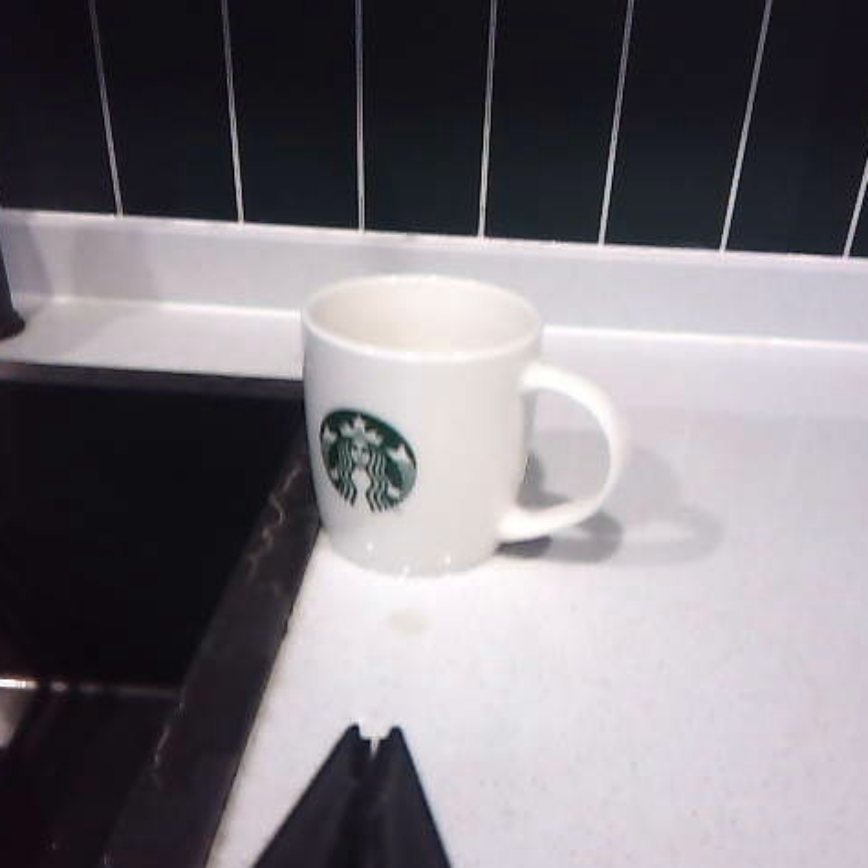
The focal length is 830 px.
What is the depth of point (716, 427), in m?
0.433
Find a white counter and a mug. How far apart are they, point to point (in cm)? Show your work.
White counter: at (746, 658), depth ≈ 27.7 cm
Mug: at (425, 423), depth ≈ 27.2 cm
Offset in the image plane ≈ 13.1 cm
Depth offset = 27.7 − 27.2 = 0.5 cm
Total distance = √(offset in the image plane² + depth offset²) = √(13.1² + 0.5²) = 13.1 cm
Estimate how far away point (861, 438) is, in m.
0.429
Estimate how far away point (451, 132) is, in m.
0.508
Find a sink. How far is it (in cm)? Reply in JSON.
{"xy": [50, 548], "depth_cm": 47.4}
